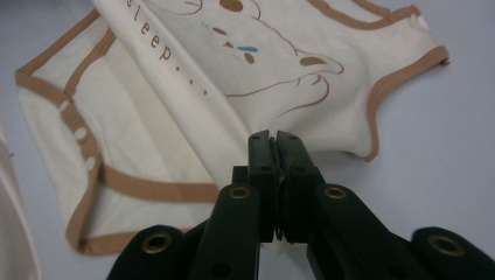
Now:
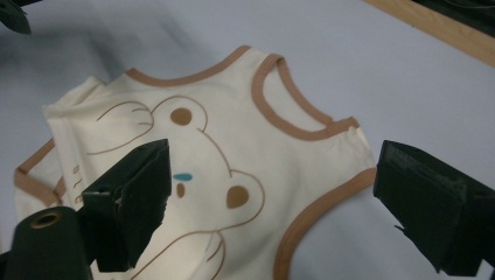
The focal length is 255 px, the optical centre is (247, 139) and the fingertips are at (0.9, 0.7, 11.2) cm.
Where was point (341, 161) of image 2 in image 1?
[408, 43]
